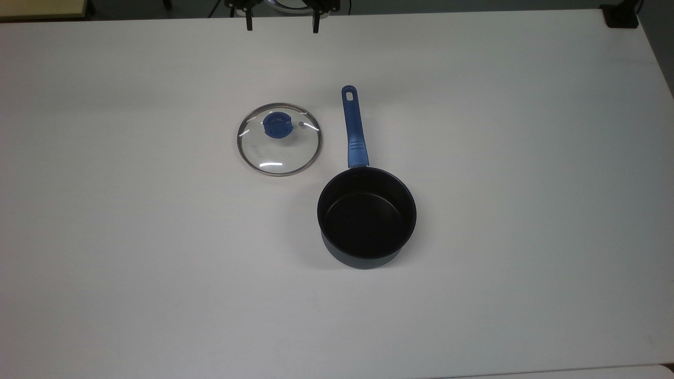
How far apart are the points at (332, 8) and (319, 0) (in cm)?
2.3
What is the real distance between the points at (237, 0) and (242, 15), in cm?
2.6
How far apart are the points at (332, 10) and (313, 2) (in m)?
0.03
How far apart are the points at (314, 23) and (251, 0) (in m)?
0.09
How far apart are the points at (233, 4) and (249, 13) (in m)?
0.03
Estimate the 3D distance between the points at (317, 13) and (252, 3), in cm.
8.8
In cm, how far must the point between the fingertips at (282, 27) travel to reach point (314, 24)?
4.8
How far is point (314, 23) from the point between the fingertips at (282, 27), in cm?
4.9
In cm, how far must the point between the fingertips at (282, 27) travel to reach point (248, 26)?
4.9
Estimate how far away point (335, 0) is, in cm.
61.8
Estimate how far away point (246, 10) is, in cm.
62.3
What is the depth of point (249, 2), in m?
0.61
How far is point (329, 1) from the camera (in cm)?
61.9
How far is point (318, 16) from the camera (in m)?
0.64
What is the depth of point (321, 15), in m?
0.65
